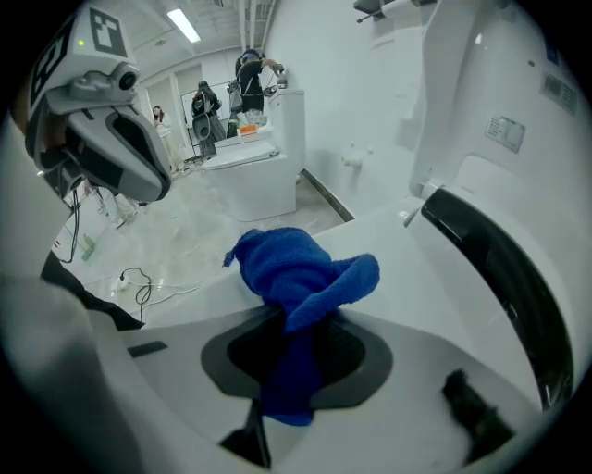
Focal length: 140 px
the white seat near 407,245 depth beyond the cloth near 299,268 ... 2.0 cm
sensor-to-spot at 176,158 distance ... 221.0 cm
the spot at 263,248 camera range ... 10.4 cm
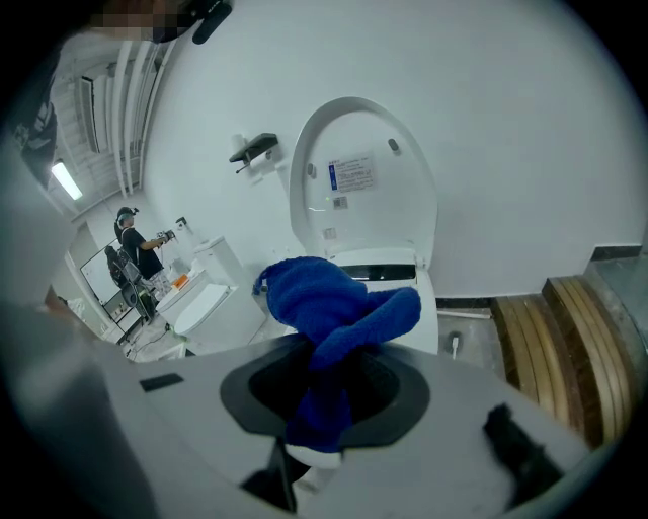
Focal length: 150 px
the spot at 269,247 depth beyond the lid near 363,171 ... 65.9 cm
sensor-to-spot at 345,323 distance ... 9.5 cm
the spot at 372,326 camera range ... 8.1 cm
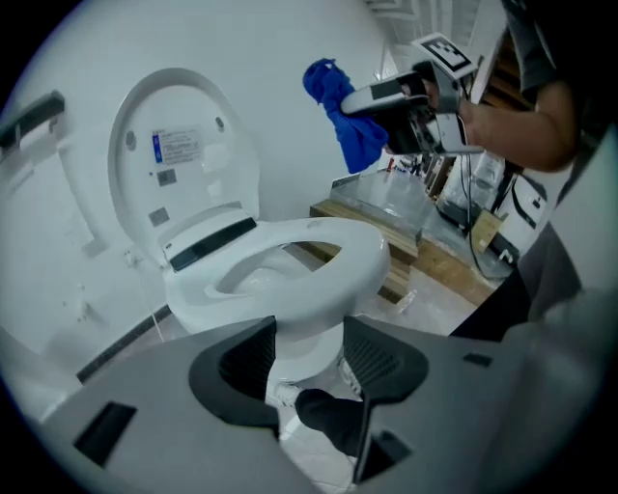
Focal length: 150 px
the spot at 423,189 depth beyond the spot at 254,219 ... 194.3 cm
sensor-to-spot at 320,150 distance ... 103.5 cm
the spot at 194,188 camera range ... 35.0 cm
